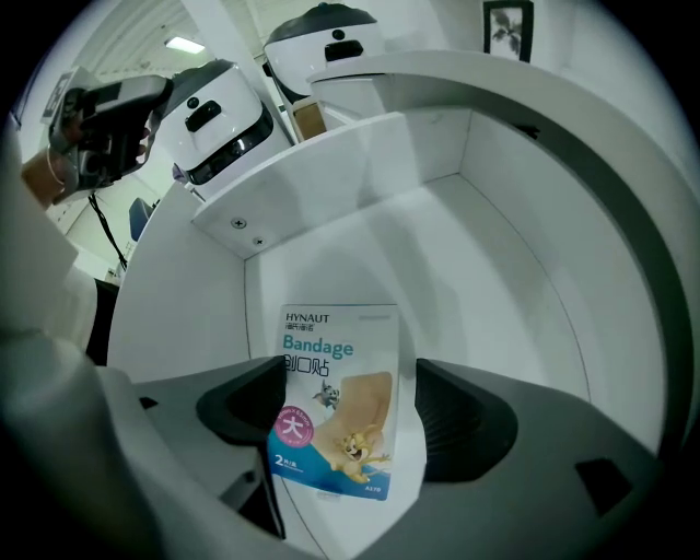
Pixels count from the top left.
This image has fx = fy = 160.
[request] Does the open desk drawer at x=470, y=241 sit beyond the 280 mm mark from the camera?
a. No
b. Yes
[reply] a
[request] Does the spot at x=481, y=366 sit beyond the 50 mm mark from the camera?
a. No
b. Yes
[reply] b
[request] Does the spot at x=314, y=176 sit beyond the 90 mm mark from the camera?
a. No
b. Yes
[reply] b
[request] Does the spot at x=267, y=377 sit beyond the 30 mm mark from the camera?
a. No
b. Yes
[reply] b
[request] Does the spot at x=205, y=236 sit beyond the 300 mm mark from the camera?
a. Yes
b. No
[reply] b
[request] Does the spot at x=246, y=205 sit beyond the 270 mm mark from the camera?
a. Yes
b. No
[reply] b
